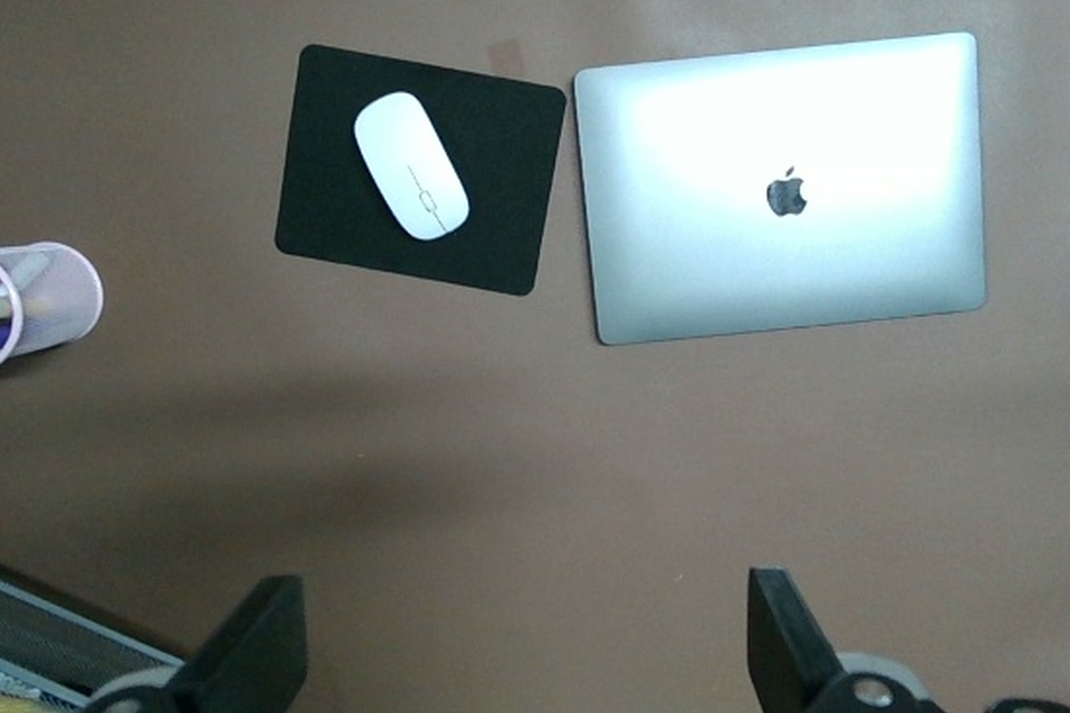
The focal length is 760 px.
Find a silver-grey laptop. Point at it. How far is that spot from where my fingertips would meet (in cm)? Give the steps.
Where the fingertips would meet: at (530, 588), depth ≈ 16.4 cm
Silver-grey laptop: at (789, 187), depth ≈ 57.4 cm
Ahead = object depth - fingertip depth = 57.4 - 16.4 = 41.0 cm
Right of the fingertips ≈ 17.2 cm
Down from the fingertips ≈ -15.1 cm
Distance = √(ahead² + right² + down²) = √(41.0² + 17.2² + (-15.1)²) = 47.0 cm
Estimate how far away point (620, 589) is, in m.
0.624
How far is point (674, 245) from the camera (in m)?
0.581
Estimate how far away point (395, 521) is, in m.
0.619
